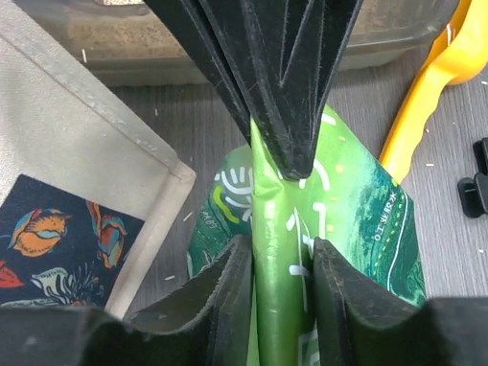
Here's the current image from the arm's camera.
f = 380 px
which direction should the gripper slide sideways so it gets closer to the black clip?
right
Moving the black clip toward the green pouch: is that a move to the left or to the right in this view?
left
Does the green pouch have to move farther from or closer to the camera to get to the black clip?
farther
